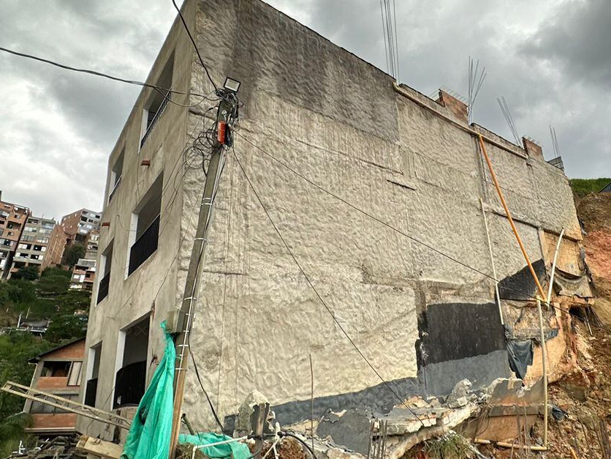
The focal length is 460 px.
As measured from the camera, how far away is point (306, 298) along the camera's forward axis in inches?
318

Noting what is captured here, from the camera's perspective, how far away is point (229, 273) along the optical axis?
24.4 feet

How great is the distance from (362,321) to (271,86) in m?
4.79

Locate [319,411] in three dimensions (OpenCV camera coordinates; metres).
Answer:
(0.29, 2.88, 7.65)

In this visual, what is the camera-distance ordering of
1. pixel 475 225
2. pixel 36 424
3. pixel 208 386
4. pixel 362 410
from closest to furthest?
1. pixel 208 386
2. pixel 362 410
3. pixel 475 225
4. pixel 36 424

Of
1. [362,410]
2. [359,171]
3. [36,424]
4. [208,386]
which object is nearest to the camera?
[208,386]

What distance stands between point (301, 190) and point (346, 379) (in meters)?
3.42

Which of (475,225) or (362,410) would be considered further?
(475,225)

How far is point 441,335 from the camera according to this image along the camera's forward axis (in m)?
9.77

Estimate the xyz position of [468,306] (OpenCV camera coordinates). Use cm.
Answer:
(383, 180, 1044)

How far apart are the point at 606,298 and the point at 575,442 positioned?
6.23 m

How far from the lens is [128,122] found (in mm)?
13766

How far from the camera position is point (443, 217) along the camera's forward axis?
10.9 meters

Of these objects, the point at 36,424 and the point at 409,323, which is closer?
the point at 409,323

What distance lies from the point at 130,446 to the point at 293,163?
16.1 feet

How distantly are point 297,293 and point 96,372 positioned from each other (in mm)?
6501

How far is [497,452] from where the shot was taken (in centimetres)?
896

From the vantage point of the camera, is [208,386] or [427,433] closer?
[208,386]

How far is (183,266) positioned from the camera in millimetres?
7230

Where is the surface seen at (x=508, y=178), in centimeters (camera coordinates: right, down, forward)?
(618, -155, 1314)

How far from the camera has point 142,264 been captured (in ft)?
30.4

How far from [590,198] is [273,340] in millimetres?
20821

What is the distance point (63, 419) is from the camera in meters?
33.4
